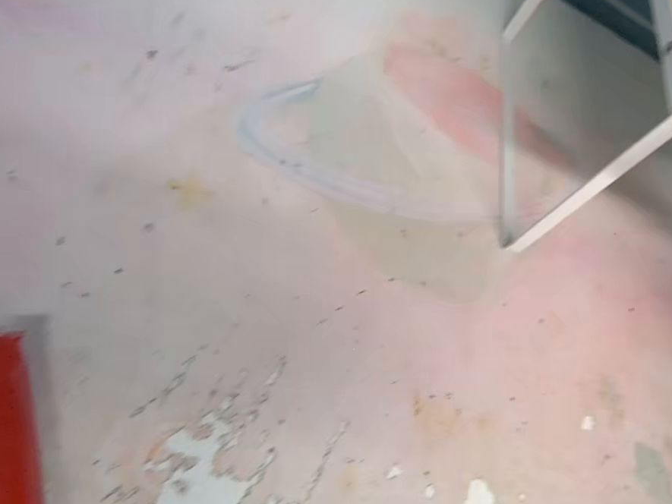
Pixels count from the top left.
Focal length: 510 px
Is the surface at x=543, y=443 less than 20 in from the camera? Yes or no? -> Yes
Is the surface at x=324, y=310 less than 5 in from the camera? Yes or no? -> No
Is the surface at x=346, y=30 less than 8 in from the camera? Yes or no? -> No
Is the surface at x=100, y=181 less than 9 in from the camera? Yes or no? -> No
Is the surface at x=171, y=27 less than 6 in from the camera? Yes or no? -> No
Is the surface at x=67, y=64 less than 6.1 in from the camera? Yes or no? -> No
